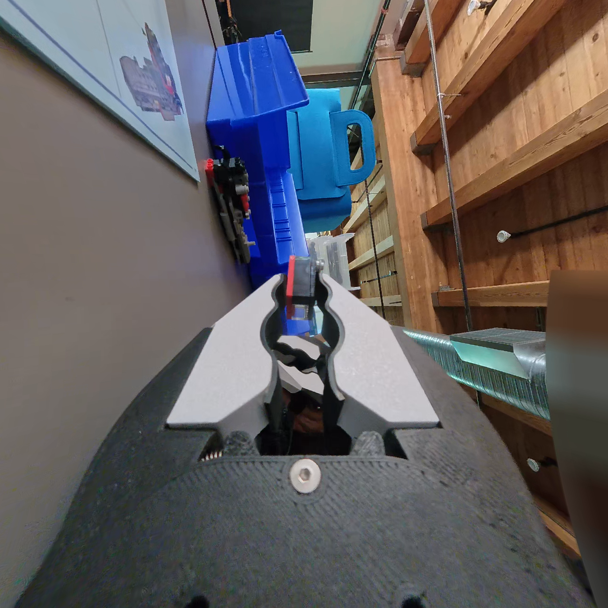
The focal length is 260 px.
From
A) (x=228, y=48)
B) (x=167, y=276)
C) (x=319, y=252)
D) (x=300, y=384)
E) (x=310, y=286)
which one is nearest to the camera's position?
(x=167, y=276)

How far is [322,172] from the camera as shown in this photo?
2.097ft

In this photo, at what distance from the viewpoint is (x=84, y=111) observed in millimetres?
80

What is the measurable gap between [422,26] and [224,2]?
2630mm

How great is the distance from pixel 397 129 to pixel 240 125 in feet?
15.79

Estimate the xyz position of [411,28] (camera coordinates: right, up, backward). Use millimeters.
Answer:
(1602, 4116, -3813)

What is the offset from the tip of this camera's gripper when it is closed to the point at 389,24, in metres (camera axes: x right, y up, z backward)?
(1.296, 4.248, -3.736)

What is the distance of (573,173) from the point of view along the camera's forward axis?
2.17 metres

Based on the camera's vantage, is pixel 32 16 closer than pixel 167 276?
Yes

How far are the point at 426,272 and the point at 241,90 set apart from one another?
421.3 centimetres

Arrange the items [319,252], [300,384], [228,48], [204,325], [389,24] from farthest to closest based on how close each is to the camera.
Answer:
[389,24]
[319,252]
[228,48]
[300,384]
[204,325]

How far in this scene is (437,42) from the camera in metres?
3.57

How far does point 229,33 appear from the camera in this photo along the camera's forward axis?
2635 mm

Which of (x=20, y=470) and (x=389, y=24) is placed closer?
(x=20, y=470)

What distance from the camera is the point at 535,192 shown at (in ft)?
8.21

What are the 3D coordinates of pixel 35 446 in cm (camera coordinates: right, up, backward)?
(-5.5, -2.9, -5.2)

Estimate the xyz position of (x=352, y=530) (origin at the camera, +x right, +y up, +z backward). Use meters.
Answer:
(0.008, -0.039, -0.043)

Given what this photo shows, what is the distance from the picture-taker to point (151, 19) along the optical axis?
0.14 meters

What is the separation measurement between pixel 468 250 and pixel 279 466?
415.3 centimetres

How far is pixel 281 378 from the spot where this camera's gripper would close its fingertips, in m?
0.16

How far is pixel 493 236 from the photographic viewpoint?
3.05 meters

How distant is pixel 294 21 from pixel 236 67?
4.72 meters

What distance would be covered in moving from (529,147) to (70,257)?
3.23 metres

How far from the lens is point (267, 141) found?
1.674 feet

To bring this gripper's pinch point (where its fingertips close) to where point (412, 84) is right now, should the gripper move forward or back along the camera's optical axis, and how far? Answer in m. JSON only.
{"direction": "forward", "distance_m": 3.892}

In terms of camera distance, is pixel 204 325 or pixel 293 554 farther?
pixel 204 325

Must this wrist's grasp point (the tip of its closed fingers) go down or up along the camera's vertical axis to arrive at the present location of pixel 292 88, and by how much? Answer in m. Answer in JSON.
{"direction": "up", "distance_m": 0.208}
